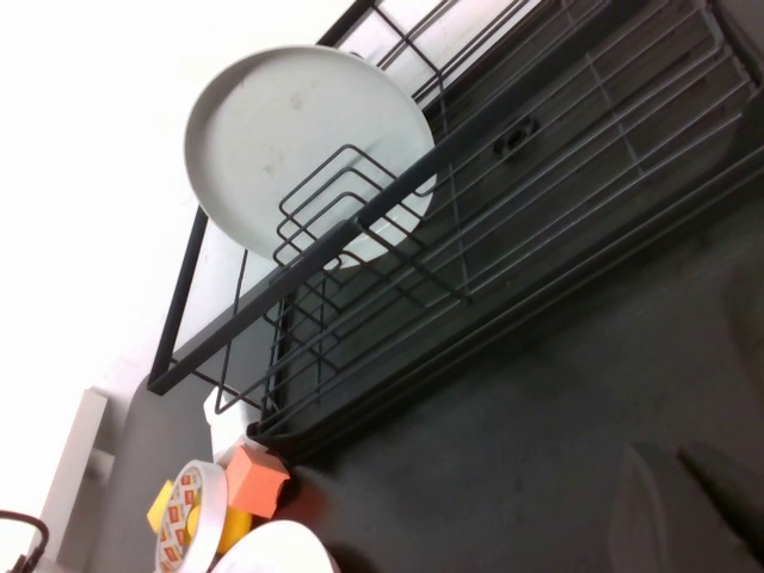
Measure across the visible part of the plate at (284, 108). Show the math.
Physical size ≈ 17.5 cm
Edge pixels: (205, 212), (376, 68)
Apparent size = sqrt((376 - 205)^2 + (212 - 68)^2) = 224 px
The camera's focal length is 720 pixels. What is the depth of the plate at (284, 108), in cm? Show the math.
Distance = focal length * physical size / apparent size = 720 * 17.5 / 224 = 56.2 cm
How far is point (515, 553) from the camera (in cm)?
36.6
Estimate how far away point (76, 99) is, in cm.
67.5
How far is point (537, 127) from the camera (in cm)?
52.8
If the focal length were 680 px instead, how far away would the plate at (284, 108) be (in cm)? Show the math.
Distance = focal length * physical size / apparent size = 680 * 17.5 / 224 = 53.1 cm
